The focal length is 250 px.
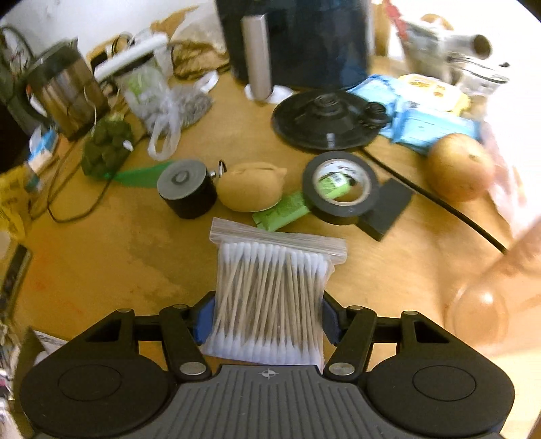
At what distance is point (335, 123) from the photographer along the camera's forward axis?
266 mm

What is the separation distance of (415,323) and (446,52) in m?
0.387

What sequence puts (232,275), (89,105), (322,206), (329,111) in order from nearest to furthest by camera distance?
1. (232,275)
2. (322,206)
3. (329,111)
4. (89,105)

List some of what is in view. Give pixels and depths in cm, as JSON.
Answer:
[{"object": "tan pouch", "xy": [252, 188], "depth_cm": 20.6}, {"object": "gray lid", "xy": [188, 188], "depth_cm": 22.5}, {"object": "green packet", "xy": [282, 210], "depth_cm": 21.9}, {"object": "dark air fryer", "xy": [304, 36], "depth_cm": 27.7}, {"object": "dark flat block", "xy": [388, 209], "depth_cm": 21.9}, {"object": "wooden table", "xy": [101, 270], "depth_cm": 24.3}]

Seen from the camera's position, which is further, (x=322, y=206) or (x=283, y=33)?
(x=283, y=33)

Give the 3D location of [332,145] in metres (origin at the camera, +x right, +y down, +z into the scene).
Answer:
(0.065, -0.097, 0.259)

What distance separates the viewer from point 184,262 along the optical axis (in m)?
0.227

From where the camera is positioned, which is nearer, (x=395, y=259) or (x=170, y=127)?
(x=395, y=259)

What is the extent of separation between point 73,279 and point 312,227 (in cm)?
29.4

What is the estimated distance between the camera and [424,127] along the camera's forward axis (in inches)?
9.74

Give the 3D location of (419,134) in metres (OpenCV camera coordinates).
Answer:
(0.175, -0.118, 0.248)

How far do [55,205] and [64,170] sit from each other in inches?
3.92

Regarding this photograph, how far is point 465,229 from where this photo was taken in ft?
0.658

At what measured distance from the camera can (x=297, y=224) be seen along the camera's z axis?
0.223m

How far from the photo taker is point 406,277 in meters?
0.195

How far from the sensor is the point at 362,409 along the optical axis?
1.57 inches

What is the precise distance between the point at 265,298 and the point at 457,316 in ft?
0.569

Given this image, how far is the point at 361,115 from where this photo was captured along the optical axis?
269mm
